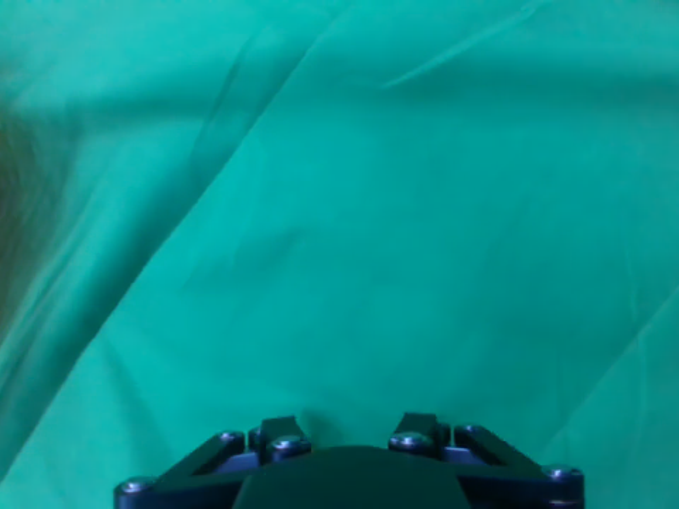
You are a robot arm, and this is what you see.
What's the as-the-crow-flies distance from point column 43, row 187 to the green cloth at column 471, row 212?
around 18.4 centimetres
What's the as-the-crow-flies distance from point column 529, row 365 to point column 357, row 235?
around 9.0 centimetres
What's the as-the-crow-flies distance from point column 0, row 151 to point column 115, row 474?
around 14.7 centimetres
What's the as-the-crow-flies distance from point column 412, row 96 to point column 218, row 187?
around 9.1 centimetres
